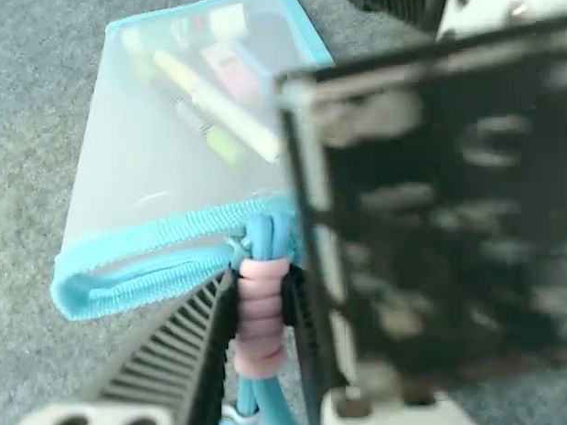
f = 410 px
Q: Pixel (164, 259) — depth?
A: Roughly 150 millimetres
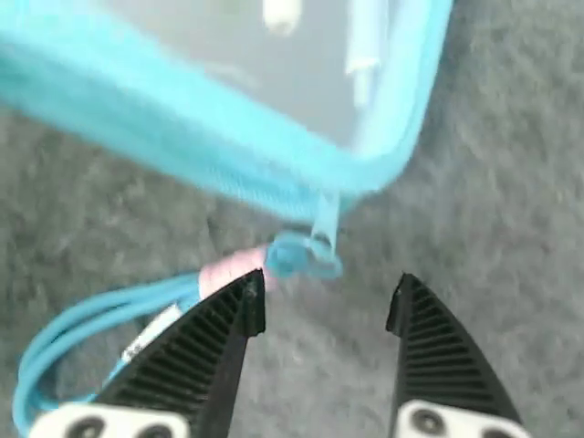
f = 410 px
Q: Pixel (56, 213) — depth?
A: Roughly 166 millimetres
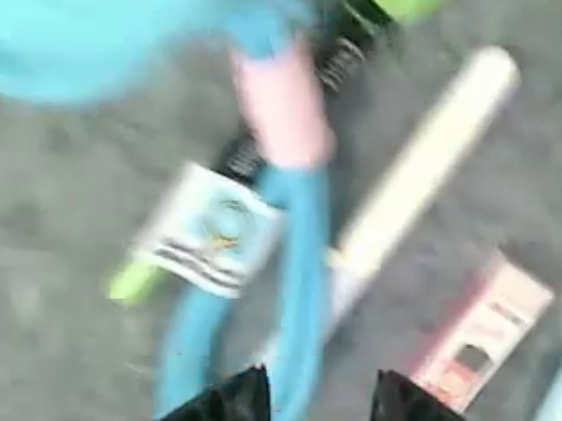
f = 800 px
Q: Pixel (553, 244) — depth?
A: Roughly 209 millimetres
